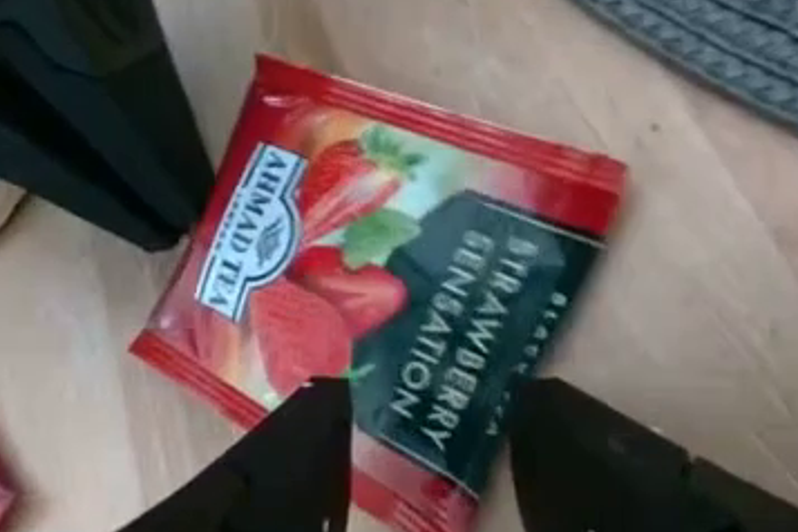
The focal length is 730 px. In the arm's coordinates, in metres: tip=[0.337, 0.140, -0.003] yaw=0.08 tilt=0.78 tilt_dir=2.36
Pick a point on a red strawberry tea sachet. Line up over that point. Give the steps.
Red strawberry tea sachet: pixel (381, 289)
Spot straight below the gripper: (445, 393)
Offset right in the image ~ -0.012 m
Offset up in the image ~ 0.017 m
Image right, in the arm's axes = (cos(yaw), sin(yaw)) = (cos(0.08), sin(0.08)) = (0.997, 0.080)
Image up, in the arm's axes = (-sin(yaw), cos(yaw)) = (-0.080, 0.997)
Move = offset right * image right + offset up * image up = -0.012 * (0.997, 0.080) + 0.017 * (-0.080, 0.997) = (-0.013, 0.016) m
Target = tip + move = (0.337, 0.140) + (-0.013, 0.016) = (0.324, 0.156) m
Length of the move = sqrt((-0.013)**2 + 0.016**2) = 0.021 m
Lined up before moving (within 0.02 m)? 0.021 >= 0.02, so no
